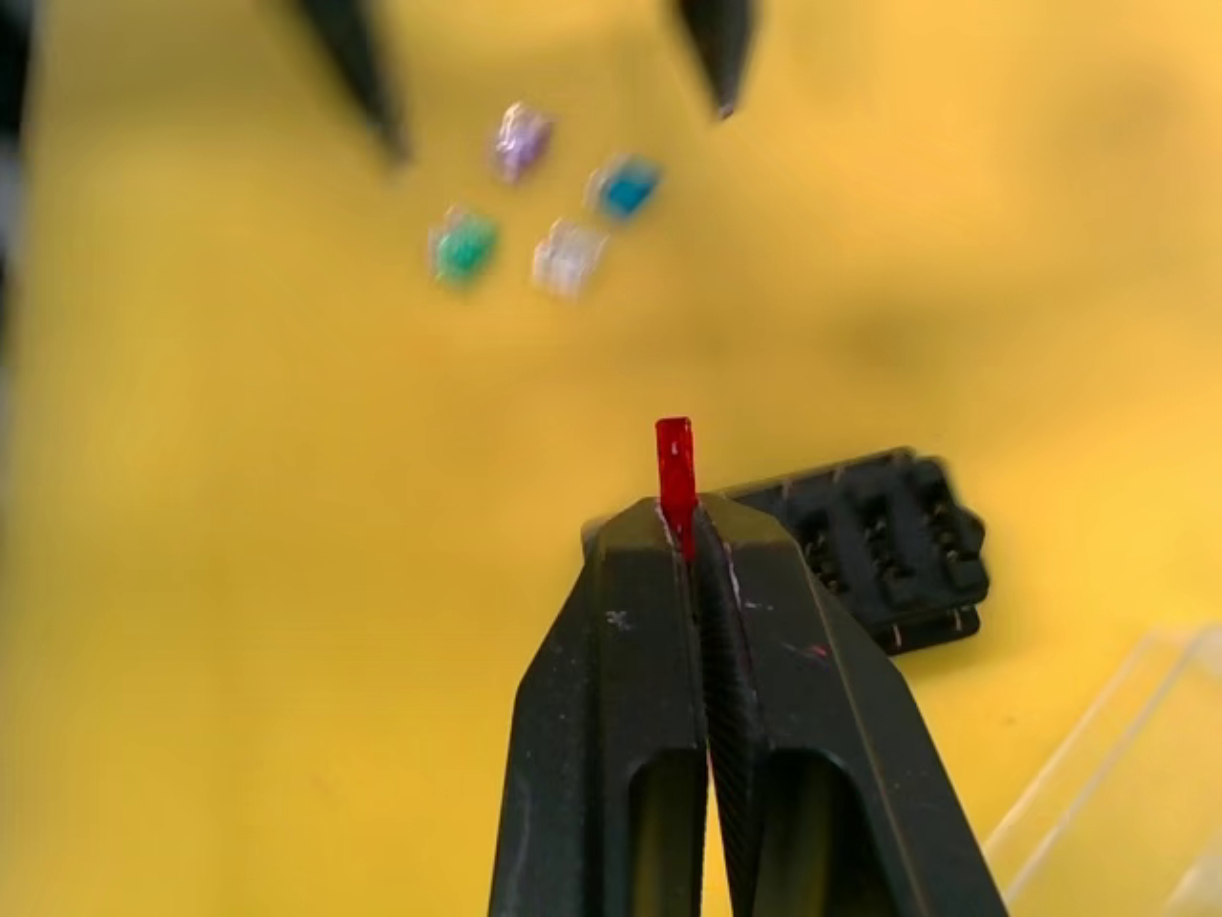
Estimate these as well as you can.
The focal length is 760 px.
How wide do my fingers need to spread to hold the purple fuse at (518,140), in centimeters? 1.7
What's the range from the camera to the red fuse at (673,459), in centimeters? 9.4
I'd like the distance from the camera to the purple fuse at (518,140). [centimeters] 24.8
